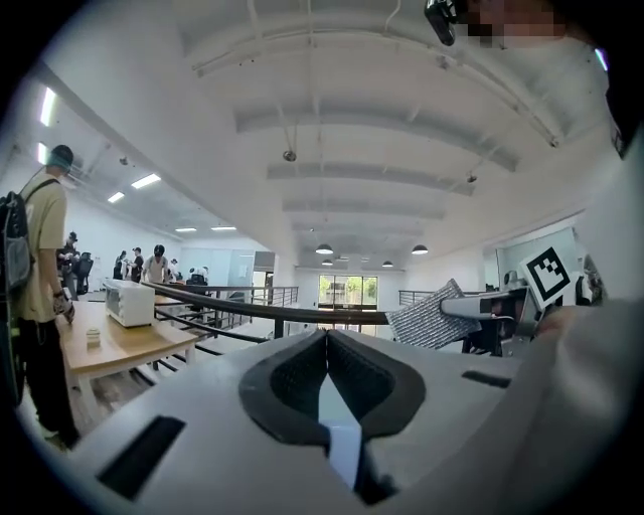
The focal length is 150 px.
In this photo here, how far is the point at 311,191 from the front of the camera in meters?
4.160

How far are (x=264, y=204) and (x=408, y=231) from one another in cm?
535.9

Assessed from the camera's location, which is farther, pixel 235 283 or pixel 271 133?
pixel 235 283

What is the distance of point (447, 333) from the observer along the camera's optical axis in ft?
0.602

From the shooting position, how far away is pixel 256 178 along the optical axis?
120.03 inches

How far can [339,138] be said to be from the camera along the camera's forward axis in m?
2.451

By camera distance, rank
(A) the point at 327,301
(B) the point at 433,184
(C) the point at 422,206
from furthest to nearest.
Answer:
(A) the point at 327,301
(C) the point at 422,206
(B) the point at 433,184

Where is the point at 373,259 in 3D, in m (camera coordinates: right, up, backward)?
(2.424, -0.061, -7.245)

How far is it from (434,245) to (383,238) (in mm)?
2140

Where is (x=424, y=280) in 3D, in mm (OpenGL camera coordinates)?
(4391, -987, -5972)

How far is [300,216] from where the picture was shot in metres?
5.270

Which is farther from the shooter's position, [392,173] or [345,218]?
[345,218]

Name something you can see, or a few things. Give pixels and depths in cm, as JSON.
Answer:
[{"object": "scrubber", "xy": [433, 317], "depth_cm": 20.4}]

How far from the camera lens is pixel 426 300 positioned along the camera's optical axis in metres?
0.220

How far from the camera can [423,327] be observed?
0.209 m

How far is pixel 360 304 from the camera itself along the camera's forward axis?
6.764 m

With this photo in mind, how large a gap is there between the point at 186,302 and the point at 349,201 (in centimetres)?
461.3

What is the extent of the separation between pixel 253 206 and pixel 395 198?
13.015 feet
